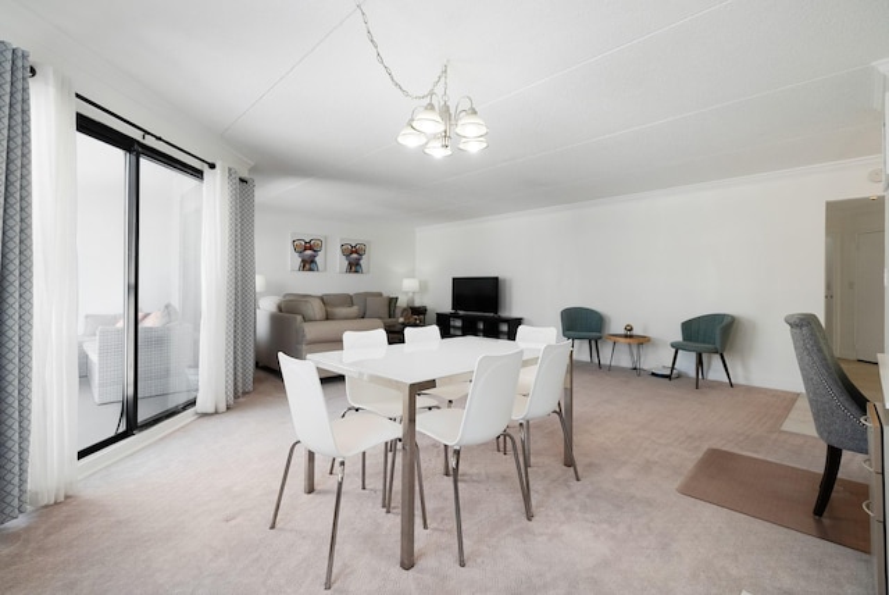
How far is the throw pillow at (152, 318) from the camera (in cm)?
337.8
